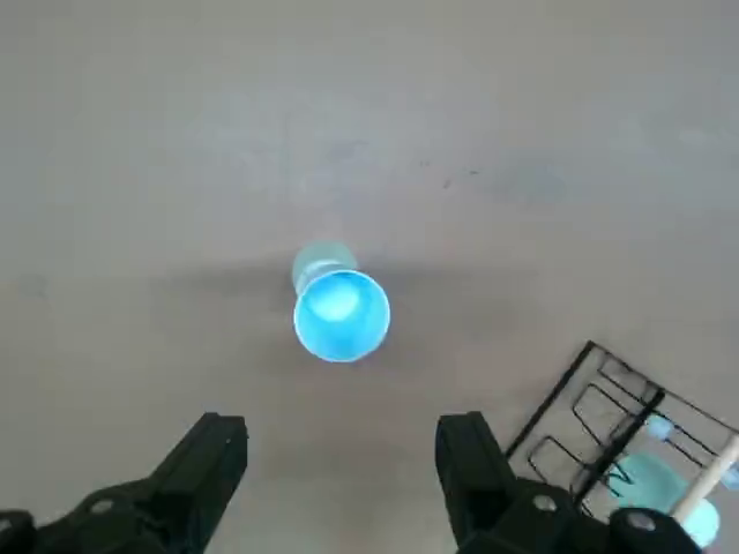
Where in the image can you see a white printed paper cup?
White printed paper cup not found.

